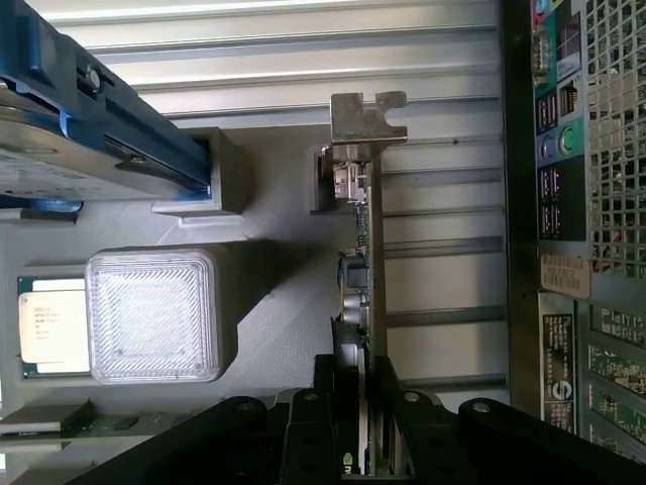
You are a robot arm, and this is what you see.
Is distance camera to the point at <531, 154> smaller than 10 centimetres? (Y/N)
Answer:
N
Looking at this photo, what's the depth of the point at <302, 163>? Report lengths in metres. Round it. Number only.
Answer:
0.22
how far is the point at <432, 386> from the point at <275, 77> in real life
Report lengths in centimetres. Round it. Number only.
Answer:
20
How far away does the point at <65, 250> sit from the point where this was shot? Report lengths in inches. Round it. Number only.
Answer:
9
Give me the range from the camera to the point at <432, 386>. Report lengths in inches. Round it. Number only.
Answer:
9
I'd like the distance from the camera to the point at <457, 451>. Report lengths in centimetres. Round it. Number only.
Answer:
8
